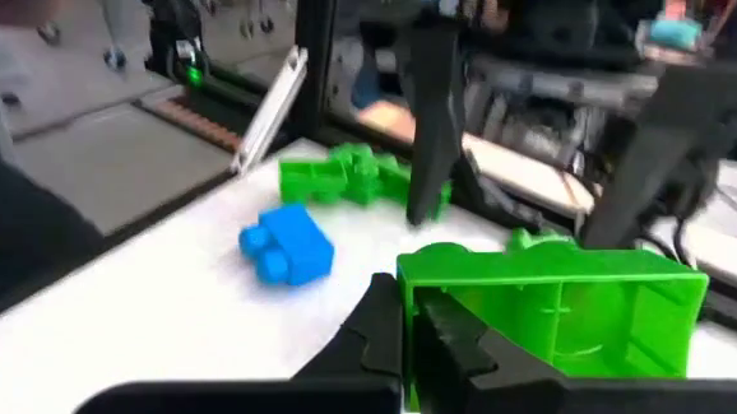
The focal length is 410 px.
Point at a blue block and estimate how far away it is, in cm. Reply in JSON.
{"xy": [284, 243], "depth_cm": 32.5}
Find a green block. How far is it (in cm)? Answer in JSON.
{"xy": [596, 307], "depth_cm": 11.0}
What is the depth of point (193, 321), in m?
0.295
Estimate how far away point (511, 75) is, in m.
0.181
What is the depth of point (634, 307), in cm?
11.0
